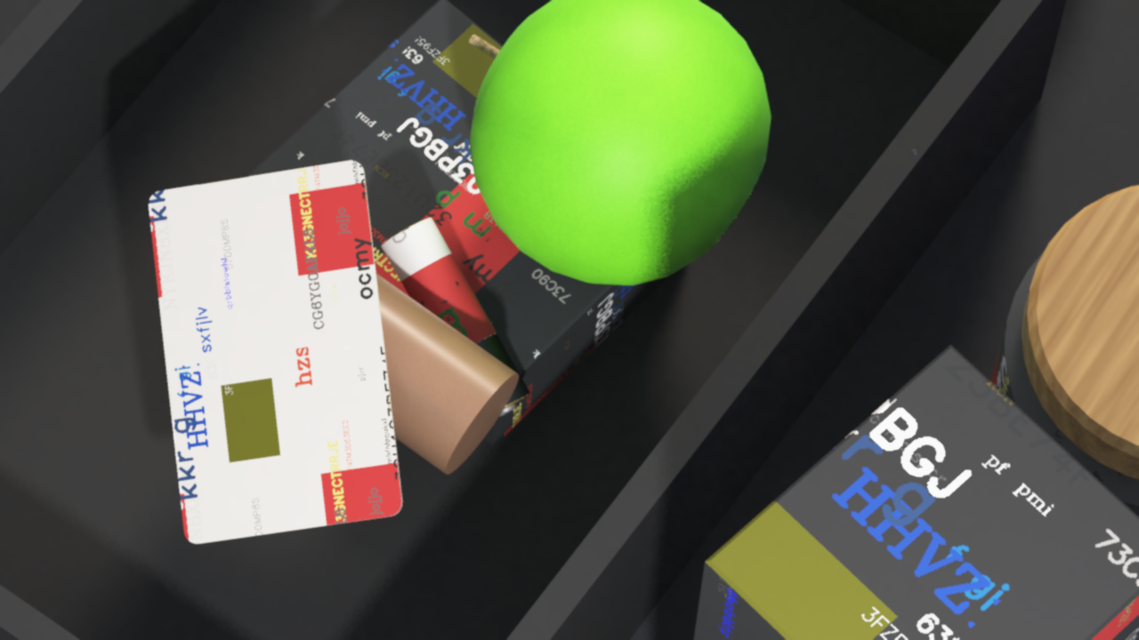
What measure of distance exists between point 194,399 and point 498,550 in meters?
0.095

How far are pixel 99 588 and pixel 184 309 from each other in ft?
0.272

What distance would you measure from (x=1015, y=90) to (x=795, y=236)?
0.068 m

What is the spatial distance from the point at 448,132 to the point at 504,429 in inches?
3.05

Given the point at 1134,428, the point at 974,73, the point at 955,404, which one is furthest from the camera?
the point at 974,73

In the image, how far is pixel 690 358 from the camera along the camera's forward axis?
1.149 metres

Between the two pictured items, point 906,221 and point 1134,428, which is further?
point 906,221

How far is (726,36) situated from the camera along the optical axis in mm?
1085

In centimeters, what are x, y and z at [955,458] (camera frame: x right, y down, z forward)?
(8.0, 2.9, 92.5)

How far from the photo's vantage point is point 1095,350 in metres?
1.047

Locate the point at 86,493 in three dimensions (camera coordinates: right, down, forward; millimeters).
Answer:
(-121, 44, 1127)

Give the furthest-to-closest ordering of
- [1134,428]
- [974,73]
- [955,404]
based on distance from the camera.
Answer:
[974,73]
[1134,428]
[955,404]

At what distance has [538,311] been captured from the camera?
1120 mm

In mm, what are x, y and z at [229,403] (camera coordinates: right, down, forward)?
(-81, 20, 1073)

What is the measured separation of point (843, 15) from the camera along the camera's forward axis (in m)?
1.195

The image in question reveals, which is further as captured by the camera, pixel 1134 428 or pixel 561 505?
pixel 561 505

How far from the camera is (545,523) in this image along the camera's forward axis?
1.128 meters

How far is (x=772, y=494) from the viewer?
44.73 inches

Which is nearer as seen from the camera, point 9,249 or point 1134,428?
point 1134,428

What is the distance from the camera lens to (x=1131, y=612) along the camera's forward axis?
920 mm

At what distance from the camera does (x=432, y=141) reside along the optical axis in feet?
3.743

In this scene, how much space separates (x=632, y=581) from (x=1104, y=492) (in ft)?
0.609

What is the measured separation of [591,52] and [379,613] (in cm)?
15.4
